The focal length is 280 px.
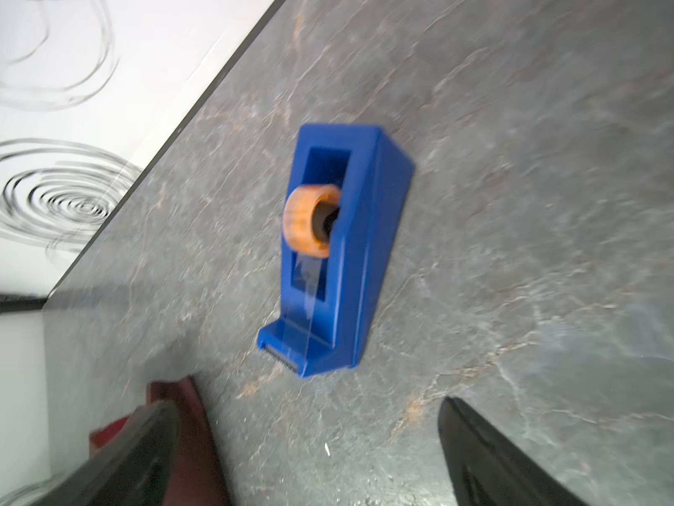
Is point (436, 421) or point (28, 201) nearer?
point (436, 421)

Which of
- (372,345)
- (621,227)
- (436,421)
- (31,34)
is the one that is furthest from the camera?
(31,34)

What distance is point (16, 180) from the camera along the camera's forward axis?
1.279 ft

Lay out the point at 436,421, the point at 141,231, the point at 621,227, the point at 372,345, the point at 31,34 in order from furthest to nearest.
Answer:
the point at 141,231 > the point at 31,34 > the point at 372,345 > the point at 436,421 > the point at 621,227

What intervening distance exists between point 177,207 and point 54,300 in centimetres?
54.5

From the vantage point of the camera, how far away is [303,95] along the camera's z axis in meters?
0.268

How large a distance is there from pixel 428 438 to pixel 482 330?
0.258 ft

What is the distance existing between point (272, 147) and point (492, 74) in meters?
0.190

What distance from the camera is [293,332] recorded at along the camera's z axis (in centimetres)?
19.3

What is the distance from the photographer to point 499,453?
0.071 metres

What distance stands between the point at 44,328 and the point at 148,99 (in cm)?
67.3

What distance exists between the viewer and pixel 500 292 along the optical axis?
0.185 meters

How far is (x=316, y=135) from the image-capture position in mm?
177

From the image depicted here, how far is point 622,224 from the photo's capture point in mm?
161

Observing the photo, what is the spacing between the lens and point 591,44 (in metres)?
0.170

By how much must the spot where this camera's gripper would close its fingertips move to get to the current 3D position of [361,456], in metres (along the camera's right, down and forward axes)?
(0.027, 0.096, 0.127)

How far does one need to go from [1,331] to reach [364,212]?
97.7cm

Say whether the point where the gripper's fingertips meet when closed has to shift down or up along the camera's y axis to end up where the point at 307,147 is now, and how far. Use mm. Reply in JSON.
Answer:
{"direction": "up", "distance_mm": 113}

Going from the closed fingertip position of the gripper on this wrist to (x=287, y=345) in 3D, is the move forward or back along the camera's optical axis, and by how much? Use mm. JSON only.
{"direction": "forward", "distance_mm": 86}

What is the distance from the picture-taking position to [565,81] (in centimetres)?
17.5

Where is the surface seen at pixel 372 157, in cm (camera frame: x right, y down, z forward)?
(1.9, -5.0, 16.2)

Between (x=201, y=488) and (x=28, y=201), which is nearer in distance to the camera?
(x=201, y=488)

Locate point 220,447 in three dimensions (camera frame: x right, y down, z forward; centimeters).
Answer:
(-12.9, 19.9, 29.9)

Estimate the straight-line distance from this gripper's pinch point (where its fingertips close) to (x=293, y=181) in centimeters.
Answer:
13.2

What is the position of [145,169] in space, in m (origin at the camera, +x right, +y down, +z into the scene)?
(-0.321, -0.130, 0.439)

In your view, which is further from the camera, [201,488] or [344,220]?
[201,488]

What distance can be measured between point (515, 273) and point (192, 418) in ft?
1.079
